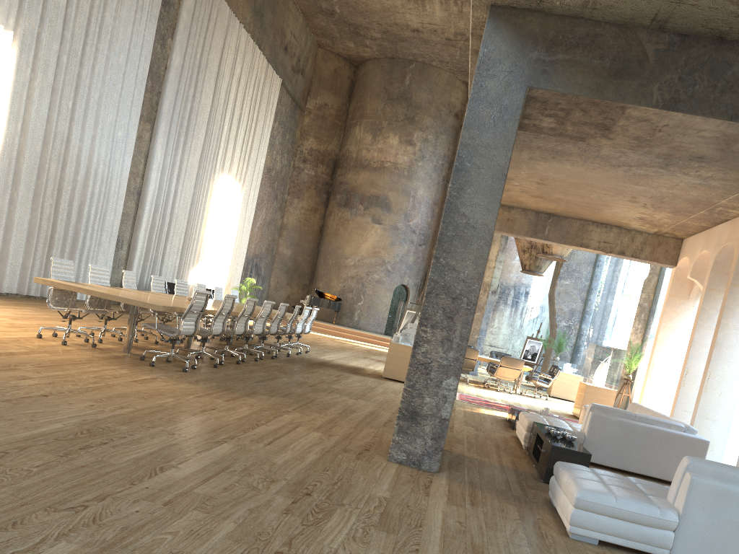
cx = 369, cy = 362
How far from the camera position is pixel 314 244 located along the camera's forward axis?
28377 mm

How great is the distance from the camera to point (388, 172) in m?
26.3

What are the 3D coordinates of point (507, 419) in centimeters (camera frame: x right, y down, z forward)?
(213, 88, 979)

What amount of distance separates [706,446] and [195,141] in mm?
15303

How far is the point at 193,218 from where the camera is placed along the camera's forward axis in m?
18.5

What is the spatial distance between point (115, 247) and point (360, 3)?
13187 millimetres

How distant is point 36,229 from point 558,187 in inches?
378

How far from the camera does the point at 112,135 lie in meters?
13.9

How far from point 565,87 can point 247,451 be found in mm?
3813

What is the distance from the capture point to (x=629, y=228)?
12.3m

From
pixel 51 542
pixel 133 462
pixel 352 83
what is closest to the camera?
pixel 51 542

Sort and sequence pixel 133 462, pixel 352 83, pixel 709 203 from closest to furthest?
pixel 133 462 → pixel 709 203 → pixel 352 83

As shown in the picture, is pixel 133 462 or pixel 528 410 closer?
pixel 133 462

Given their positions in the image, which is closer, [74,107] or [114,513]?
[114,513]

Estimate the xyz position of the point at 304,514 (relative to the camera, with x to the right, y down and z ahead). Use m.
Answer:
(-0.37, 0.87, 3.65)

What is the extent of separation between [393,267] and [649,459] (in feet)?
66.2

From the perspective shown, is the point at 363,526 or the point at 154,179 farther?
the point at 154,179

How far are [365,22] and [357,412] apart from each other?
20.6 meters

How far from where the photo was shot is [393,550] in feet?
11.1

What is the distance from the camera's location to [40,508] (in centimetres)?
295

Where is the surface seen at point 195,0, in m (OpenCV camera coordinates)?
(-4.41, -9.16, 16.03)

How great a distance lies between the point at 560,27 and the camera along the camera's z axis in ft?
16.6

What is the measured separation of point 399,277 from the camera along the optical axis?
88.3 feet
